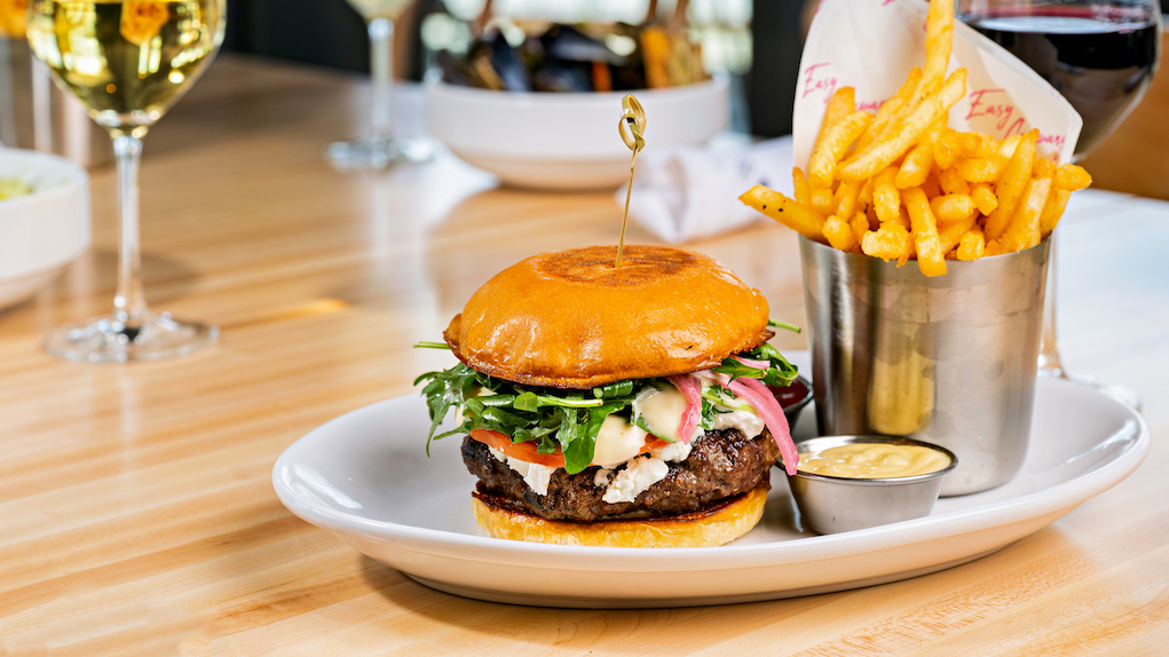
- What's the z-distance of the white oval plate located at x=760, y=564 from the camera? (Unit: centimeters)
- Approximately 73.3 cm.
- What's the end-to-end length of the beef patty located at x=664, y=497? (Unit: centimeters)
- It's 10.2 cm long.
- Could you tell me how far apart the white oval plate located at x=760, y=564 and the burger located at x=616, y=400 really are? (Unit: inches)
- About 2.9 in, straight-line.
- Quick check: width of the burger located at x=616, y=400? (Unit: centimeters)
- Looks like 12.5 cm.
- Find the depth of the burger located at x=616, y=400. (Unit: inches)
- 30.0 in or so.
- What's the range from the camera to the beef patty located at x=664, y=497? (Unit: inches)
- Looks like 30.2 in.
